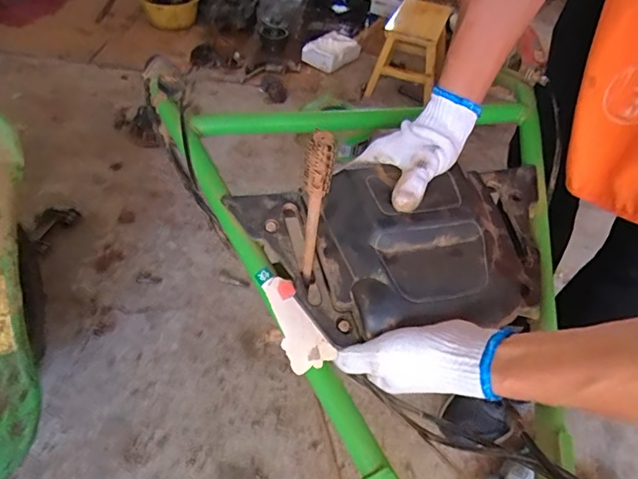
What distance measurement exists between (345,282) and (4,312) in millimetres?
360

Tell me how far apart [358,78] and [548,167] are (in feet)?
3.772

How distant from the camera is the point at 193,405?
2.645 ft

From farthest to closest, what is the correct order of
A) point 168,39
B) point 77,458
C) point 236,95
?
point 168,39 > point 236,95 > point 77,458

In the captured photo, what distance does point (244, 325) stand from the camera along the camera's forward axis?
93.1cm

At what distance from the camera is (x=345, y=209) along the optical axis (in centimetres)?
45.2

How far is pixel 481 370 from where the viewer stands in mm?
353

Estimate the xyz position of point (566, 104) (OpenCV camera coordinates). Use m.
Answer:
(0.297, -0.162, 0.555)

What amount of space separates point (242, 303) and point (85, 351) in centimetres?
29.9

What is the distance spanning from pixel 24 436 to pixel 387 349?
434 millimetres

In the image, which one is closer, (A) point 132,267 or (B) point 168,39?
(A) point 132,267

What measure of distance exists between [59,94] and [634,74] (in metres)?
1.368

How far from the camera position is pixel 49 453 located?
0.729 metres

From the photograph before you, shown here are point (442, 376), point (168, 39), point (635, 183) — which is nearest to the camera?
point (442, 376)

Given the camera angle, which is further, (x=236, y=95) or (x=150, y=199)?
(x=236, y=95)

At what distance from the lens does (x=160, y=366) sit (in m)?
0.843

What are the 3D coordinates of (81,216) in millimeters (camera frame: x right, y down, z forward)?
(-534, -52, 1040)

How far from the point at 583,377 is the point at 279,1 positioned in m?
1.998

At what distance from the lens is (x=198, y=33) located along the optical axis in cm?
163.4

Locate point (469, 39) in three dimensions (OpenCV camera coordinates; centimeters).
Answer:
(14.4, -19.3, 44.5)

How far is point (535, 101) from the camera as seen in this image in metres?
0.604

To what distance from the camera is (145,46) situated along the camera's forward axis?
1562 mm

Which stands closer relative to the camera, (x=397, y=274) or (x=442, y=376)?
(x=442, y=376)
